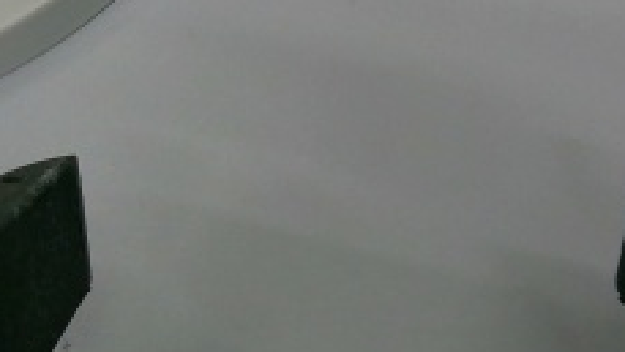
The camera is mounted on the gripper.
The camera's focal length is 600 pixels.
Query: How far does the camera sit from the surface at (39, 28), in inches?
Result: 5.3 inches
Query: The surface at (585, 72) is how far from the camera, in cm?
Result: 13.0 centimeters
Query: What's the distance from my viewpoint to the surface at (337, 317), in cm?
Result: 10.9 centimeters
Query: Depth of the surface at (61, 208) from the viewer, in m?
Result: 0.080 meters
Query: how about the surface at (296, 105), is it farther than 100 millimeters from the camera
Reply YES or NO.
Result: YES
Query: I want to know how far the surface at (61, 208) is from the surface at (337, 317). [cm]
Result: 5.3 centimeters
